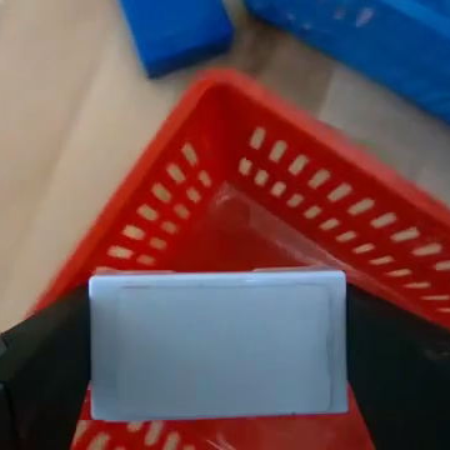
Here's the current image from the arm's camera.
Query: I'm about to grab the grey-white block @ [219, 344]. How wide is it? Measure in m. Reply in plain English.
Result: For the grey-white block @ [219, 344], the width is 0.032 meters.
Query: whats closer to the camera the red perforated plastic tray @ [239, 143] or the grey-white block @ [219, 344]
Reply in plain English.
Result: In this photo, of the red perforated plastic tray @ [239, 143] and the grey-white block @ [219, 344], the one closer to the camera is the grey-white block.
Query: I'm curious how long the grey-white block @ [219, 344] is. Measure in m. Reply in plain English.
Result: The real-world length of the grey-white block @ [219, 344] comes to approximately 0.057 meters.
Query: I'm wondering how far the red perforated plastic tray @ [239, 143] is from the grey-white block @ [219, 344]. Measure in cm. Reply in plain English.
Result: The red perforated plastic tray @ [239, 143] lies at a distance from the grey-white block @ [219, 344] of about 6.0 centimeters.
